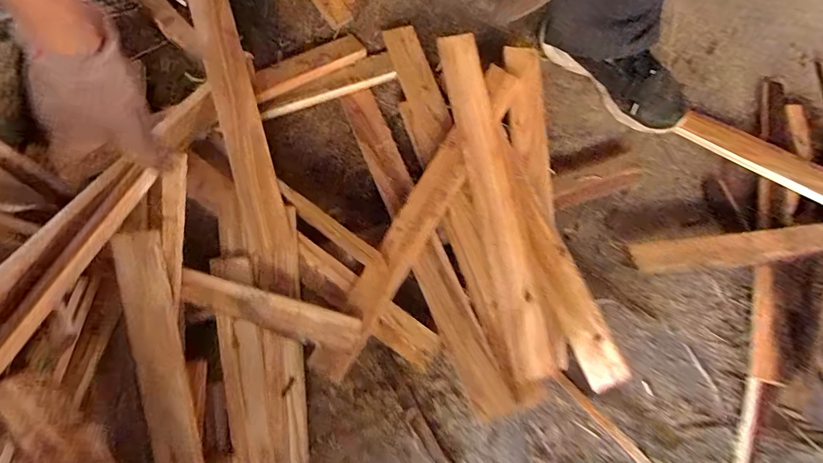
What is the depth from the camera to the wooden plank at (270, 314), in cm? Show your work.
Edges: (181, 284), (358, 338)
Real span parallel to the image plane ≈ 24.0 cm
Span in pixels = sqrt((358 - 181)^2 + (338 - 284)^2) = 185 px
Focal length ≈ 430 px
Depth = focal length * real span / span in pixels = 430 * 24.0 / 185 = 55.8 cm
